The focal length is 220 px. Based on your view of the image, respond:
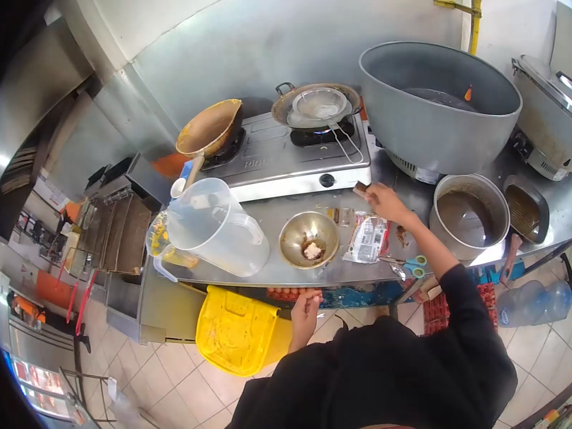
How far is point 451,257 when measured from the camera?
318mm

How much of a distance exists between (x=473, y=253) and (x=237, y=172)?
2.555 feet

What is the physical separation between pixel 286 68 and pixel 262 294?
3.875 feet

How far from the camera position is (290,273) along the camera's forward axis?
27.32 inches

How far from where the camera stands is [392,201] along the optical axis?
42.3 centimetres

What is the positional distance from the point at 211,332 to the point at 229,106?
1.021 m

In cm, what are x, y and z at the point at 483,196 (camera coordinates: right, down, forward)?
(55.3, -5.2, 43.3)

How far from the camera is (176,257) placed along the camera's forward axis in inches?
26.17

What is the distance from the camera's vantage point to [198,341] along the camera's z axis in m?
0.918

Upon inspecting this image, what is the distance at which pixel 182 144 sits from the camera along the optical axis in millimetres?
798

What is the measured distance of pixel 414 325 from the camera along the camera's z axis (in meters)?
0.999

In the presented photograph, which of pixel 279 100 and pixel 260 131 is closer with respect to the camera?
pixel 279 100

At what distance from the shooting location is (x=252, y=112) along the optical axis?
913mm

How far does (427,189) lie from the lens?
0.601m

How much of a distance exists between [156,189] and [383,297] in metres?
1.278

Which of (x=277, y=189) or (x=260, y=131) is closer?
(x=277, y=189)

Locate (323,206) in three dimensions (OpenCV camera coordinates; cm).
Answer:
(12.1, -2.7, 70.2)

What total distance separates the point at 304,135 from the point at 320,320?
1.071 meters

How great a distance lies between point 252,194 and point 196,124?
40.5 centimetres

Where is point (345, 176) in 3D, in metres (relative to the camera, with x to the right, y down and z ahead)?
(0.174, -0.114, 0.631)
